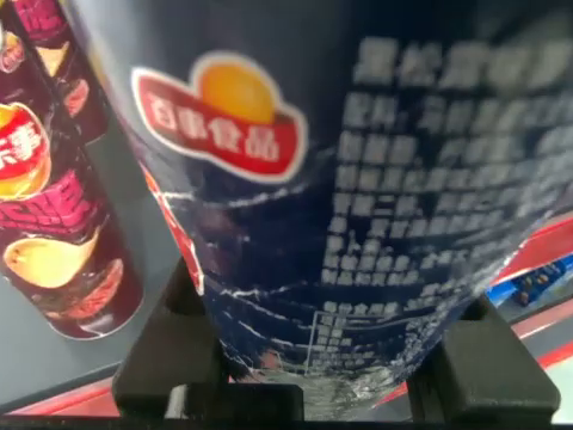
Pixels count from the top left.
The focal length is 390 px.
Of the spot at (59, 404) and the spot at (1, 136), the more remote from the camera is the spot at (59, 404).
Relative to the camera, the spot at (44, 292) sits at a depth of eight inches.
In camera coordinates, the spot at (20, 160) has a depth of six inches.
Relative to the camera, the spot at (36, 182) sits at a depth of six inches.
Between the spot at (16, 247) and the spot at (20, 160), the distance is two inches.
In camera coordinates, the spot at (8, 263) has a depth of seven inches.
